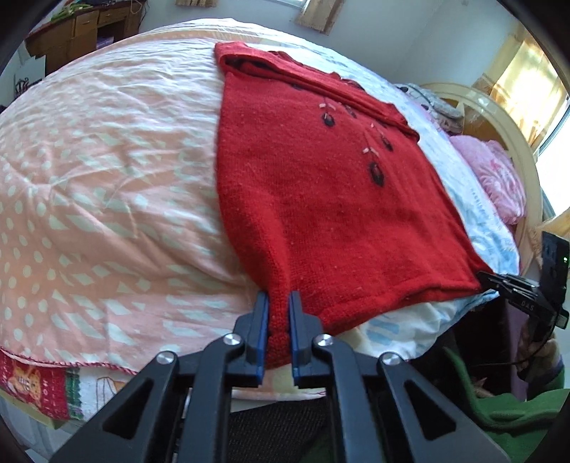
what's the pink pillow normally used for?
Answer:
Resting your head on
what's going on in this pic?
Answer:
A red garment is spread out on a bed with patterned bedding, with one black gripper in the foreground and another by the garment's right edge.
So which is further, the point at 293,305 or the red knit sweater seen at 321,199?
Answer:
The red knit sweater seen at 321,199
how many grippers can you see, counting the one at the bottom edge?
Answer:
There are two grippers in view.
